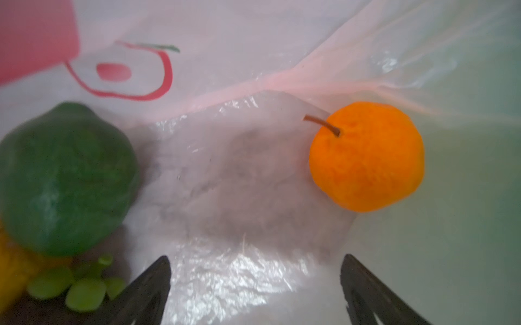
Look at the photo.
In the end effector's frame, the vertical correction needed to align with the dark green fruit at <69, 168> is 1.5 in up.
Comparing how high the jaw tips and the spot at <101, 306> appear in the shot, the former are higher.
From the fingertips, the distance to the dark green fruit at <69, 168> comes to 4.5 in.
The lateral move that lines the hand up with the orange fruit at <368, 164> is 2.2 in to the right.
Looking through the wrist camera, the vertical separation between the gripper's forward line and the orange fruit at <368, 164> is 1.8 in up.
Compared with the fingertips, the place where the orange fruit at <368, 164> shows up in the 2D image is higher.
